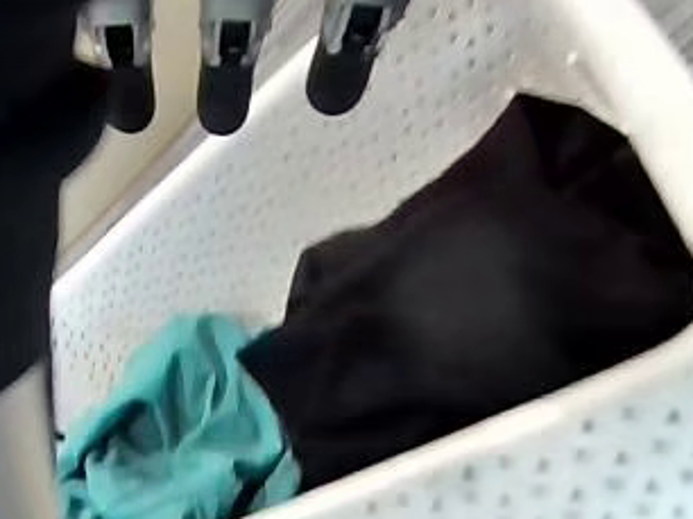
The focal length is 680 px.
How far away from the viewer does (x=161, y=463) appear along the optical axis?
344 mm

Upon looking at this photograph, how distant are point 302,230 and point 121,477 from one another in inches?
6.42

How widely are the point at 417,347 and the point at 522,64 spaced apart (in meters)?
0.131

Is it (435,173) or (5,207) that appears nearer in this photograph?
(5,207)

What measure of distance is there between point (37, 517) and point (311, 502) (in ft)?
0.423

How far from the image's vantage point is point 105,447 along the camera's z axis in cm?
35.4

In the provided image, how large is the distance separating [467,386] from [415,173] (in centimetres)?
14.6

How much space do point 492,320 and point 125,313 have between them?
0.869 feet

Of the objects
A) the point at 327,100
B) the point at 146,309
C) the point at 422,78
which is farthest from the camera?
the point at 146,309

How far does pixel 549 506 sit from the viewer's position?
182mm

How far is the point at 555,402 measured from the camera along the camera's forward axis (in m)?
0.159

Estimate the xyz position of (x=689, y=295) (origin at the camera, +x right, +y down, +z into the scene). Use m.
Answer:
(0.092, 0.009, 0.213)

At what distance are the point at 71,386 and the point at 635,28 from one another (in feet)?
1.241

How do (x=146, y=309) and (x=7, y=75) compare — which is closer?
(x=7, y=75)

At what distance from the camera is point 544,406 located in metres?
0.160

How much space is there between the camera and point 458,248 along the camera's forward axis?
253mm

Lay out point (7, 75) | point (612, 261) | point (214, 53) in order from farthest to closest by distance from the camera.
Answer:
point (612, 261) > point (214, 53) > point (7, 75)

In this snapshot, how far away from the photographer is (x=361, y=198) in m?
0.368

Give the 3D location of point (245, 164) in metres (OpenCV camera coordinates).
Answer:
(-0.053, -0.051, 0.358)

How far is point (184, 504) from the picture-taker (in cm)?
32.4

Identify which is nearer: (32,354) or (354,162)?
(32,354)

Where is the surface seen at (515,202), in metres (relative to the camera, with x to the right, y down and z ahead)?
(0.055, -0.020, 0.248)

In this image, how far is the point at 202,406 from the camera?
357 mm
